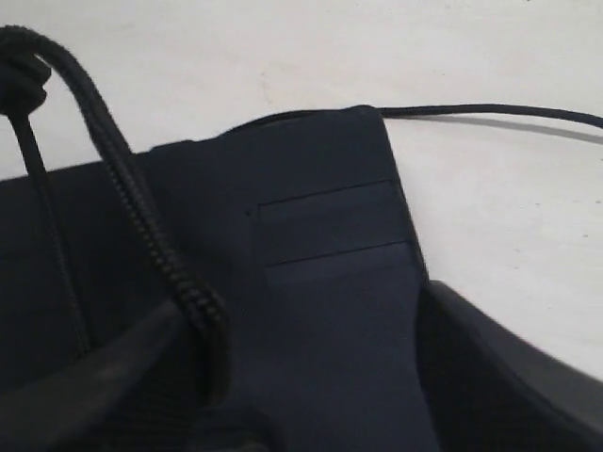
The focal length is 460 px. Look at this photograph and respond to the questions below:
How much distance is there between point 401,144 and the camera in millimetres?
334

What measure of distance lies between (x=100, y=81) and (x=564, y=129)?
0.39m

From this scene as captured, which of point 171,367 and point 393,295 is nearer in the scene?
point 171,367

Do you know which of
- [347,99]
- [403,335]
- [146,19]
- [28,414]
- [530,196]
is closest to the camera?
[28,414]

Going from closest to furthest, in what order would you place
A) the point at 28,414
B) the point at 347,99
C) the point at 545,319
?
the point at 28,414 < the point at 545,319 < the point at 347,99

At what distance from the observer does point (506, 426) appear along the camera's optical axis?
0.07 meters

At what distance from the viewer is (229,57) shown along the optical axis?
1.376ft

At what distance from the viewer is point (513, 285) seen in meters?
0.27

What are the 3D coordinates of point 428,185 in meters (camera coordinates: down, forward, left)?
(-0.015, 0.313, -0.086)

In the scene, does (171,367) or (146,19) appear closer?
(171,367)

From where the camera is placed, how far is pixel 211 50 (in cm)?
43.0

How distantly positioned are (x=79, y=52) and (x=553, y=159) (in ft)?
1.43

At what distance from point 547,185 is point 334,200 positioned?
0.15 m

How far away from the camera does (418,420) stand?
0.19 meters

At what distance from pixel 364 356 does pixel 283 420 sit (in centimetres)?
4.4

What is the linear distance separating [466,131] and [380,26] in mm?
134

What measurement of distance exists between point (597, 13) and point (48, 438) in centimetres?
43.7

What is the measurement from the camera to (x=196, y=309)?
10.3 cm

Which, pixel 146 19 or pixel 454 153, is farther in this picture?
pixel 146 19

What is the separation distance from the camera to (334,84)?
1.239ft

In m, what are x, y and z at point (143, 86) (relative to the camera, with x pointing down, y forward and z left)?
(-0.110, 0.423, 0.142)

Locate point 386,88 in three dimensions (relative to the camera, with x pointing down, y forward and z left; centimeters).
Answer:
(-9.4, 36.4, -6.7)

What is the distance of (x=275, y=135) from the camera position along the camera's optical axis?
265 mm
